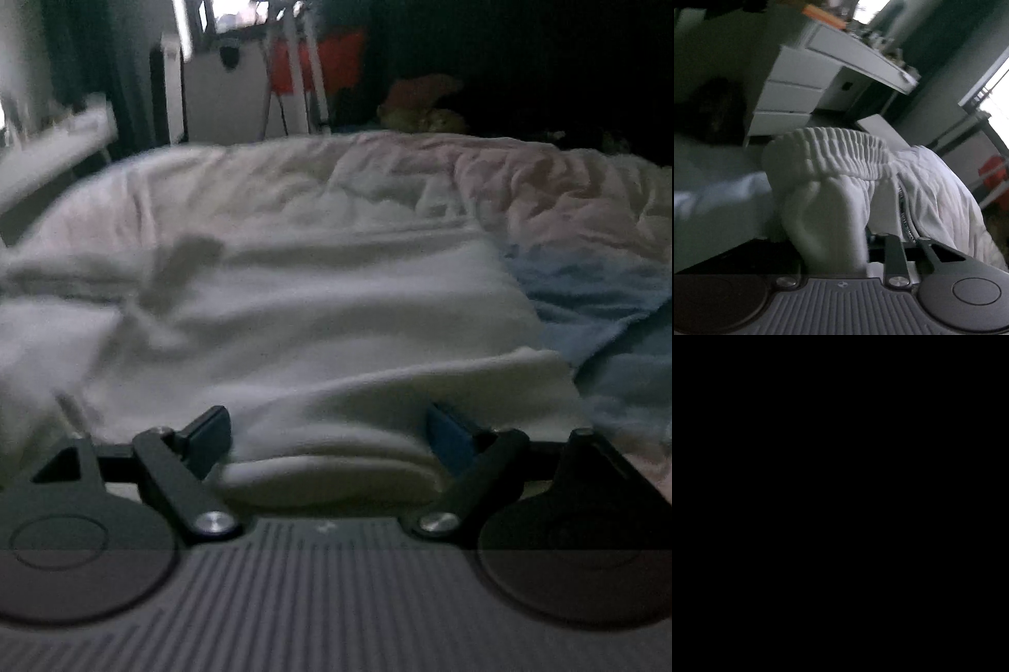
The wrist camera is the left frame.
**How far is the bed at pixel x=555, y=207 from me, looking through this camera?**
0.375 m

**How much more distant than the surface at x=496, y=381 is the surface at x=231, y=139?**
1.437 m

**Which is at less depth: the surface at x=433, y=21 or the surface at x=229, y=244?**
the surface at x=229, y=244

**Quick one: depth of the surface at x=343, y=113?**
1.331 m

